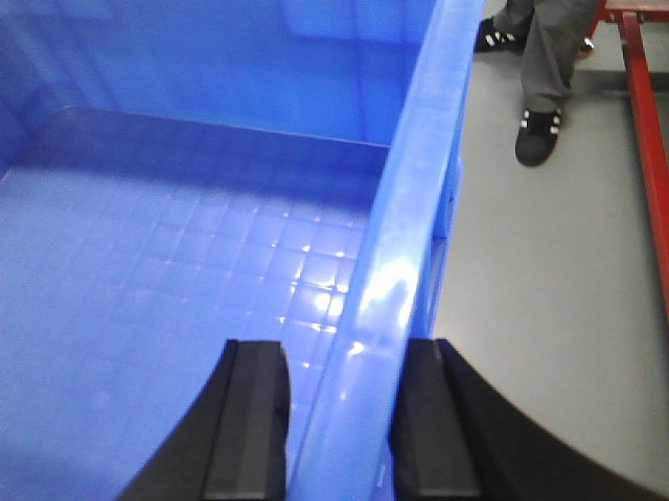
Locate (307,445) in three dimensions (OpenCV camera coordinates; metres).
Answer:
(-0.006, 0.048, 0.118)

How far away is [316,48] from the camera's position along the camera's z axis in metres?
0.302

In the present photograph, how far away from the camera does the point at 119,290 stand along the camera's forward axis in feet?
1.031

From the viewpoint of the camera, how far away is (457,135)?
0.633 ft

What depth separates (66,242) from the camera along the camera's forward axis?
0.339 m

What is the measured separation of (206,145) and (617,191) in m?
1.367

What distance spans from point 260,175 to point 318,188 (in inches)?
1.59

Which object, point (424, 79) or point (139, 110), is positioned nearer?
point (424, 79)

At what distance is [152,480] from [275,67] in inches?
11.36

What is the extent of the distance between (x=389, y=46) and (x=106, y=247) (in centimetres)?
21.3

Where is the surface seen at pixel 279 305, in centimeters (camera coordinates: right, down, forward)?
(-3.1, 4.2, 29.7)

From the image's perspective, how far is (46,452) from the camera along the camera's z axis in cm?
27.0

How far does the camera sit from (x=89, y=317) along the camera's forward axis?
0.303m

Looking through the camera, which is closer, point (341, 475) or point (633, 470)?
point (341, 475)

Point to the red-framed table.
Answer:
[640, 124]

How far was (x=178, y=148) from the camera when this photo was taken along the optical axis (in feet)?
1.193

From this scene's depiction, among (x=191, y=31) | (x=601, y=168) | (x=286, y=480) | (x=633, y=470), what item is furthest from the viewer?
(x=601, y=168)

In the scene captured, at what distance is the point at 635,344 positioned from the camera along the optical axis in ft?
3.842
